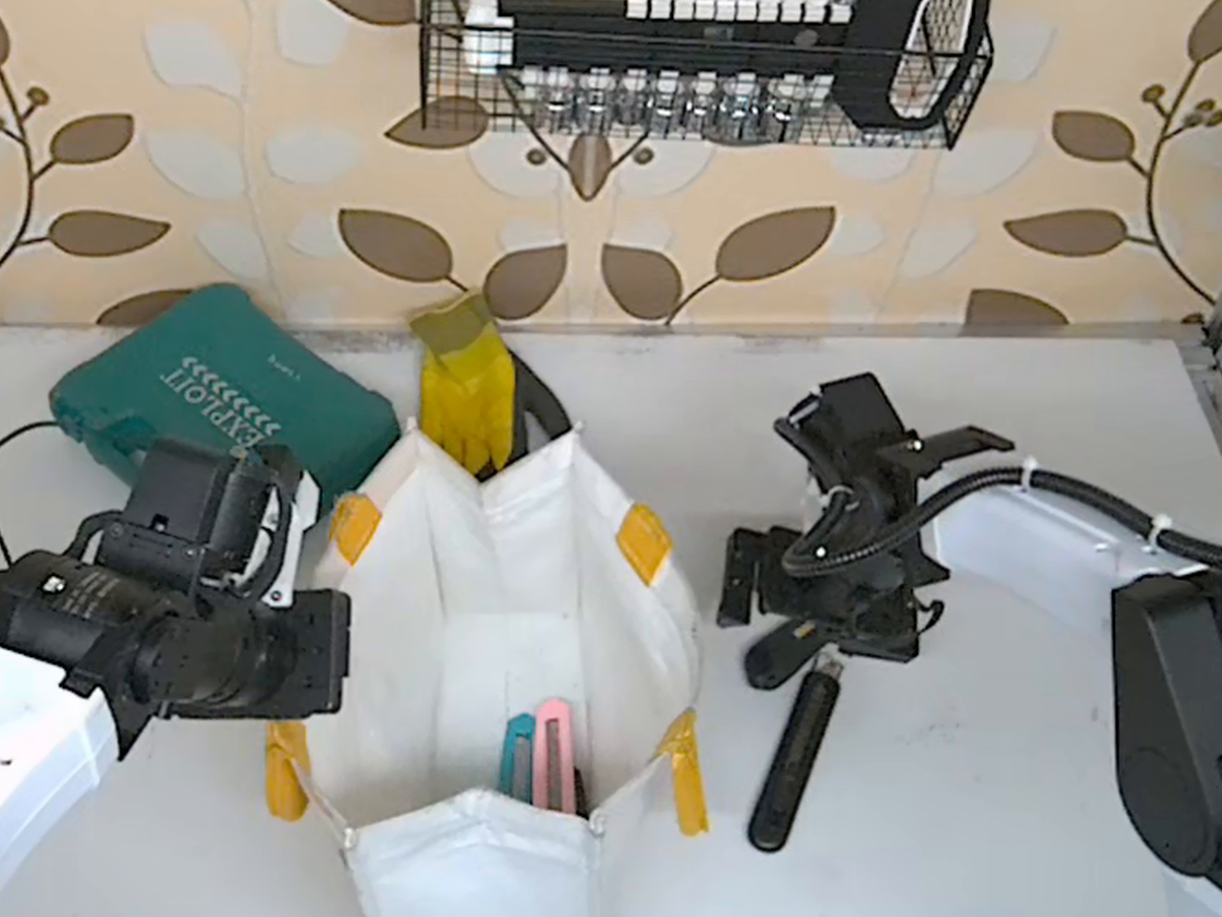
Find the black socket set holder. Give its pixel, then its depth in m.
(749, 50), 0.860 m
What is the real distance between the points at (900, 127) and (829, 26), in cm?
10.0
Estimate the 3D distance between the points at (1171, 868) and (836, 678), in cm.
41.9
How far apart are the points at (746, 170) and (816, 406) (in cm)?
33.5
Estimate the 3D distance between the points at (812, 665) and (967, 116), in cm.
40.3
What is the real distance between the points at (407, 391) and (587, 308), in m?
0.19
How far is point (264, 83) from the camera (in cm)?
104.9
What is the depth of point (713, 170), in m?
1.13
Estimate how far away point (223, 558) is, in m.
0.63
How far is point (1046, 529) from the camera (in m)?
0.66
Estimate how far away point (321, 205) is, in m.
1.16
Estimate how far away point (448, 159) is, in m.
1.12
